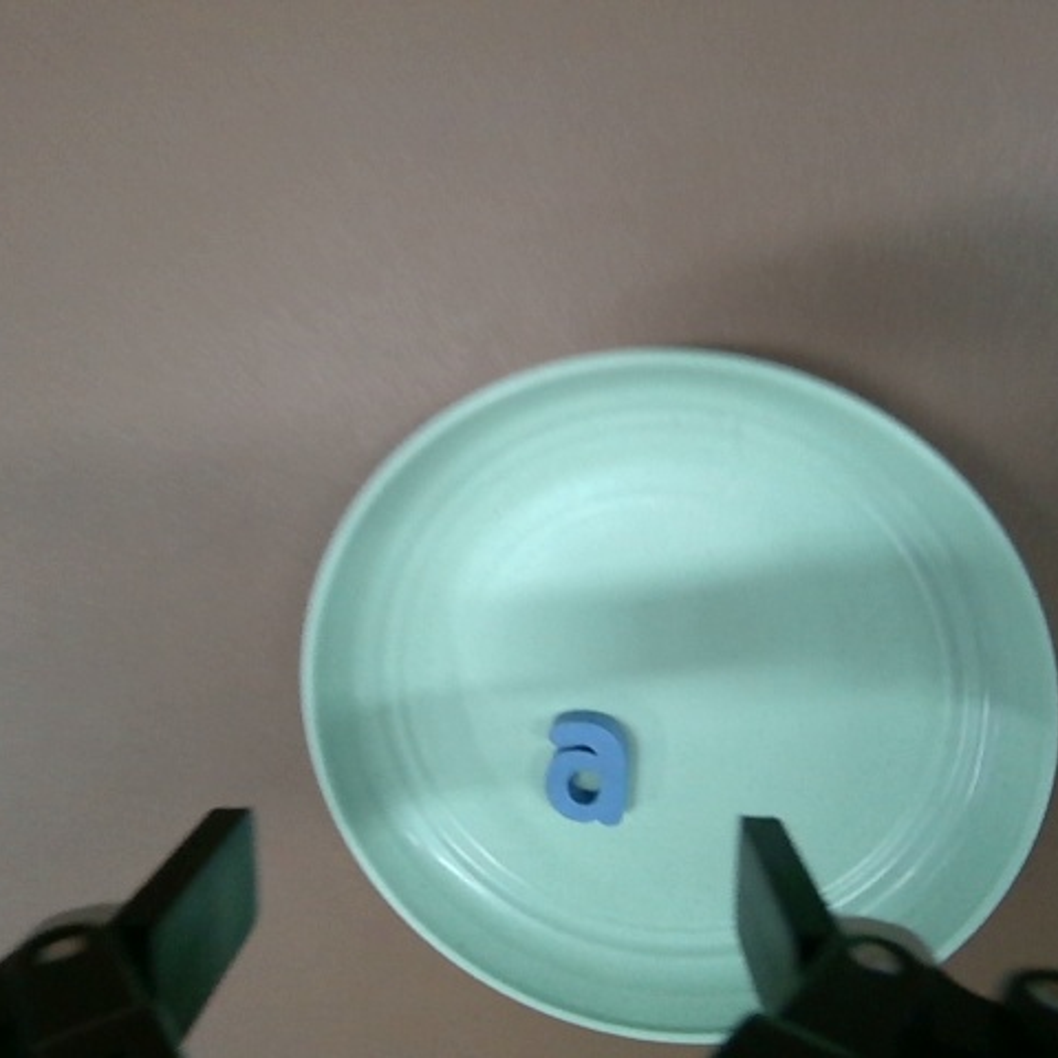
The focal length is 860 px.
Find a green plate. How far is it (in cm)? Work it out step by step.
Position in the image: (693, 545)
Edge pixels: (332, 808), (1019, 562)
Apparent size = sqrt((1019 - 332)^2 + (808 - 562)^2) = 730 px
Physical size ≈ 19.7 cm
Depth = focal length * physical size / apparent size = 860 * 19.7 / 730 = 23.2 cm
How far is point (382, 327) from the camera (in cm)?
24.4
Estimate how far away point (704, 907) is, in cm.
26.0
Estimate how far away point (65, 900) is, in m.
0.319
